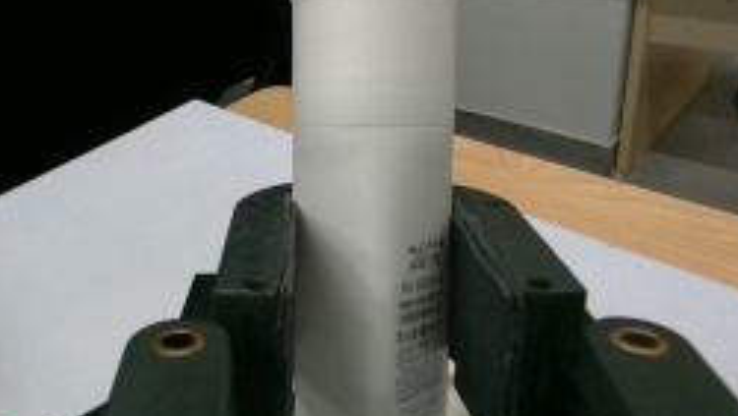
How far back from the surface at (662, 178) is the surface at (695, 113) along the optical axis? 0.7 ft
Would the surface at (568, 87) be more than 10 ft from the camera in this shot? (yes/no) no
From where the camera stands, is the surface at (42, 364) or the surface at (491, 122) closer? the surface at (42, 364)
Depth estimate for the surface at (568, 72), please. 4.9 ft
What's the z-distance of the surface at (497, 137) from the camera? 5.4 ft
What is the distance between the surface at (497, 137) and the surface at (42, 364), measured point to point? 4.7 ft
